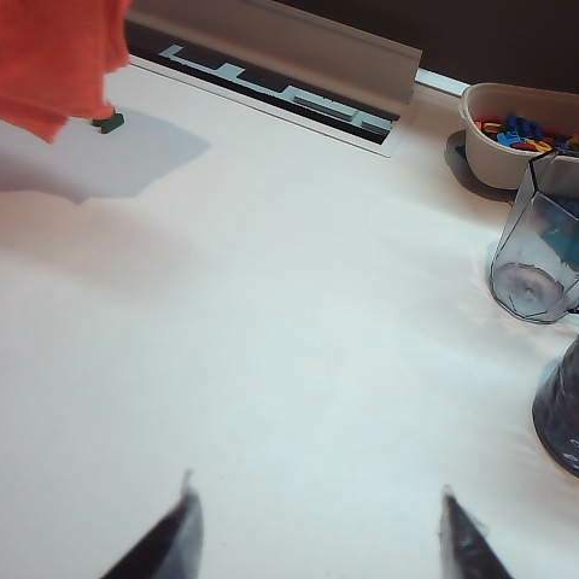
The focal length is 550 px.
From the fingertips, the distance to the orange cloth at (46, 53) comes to 32 cm.
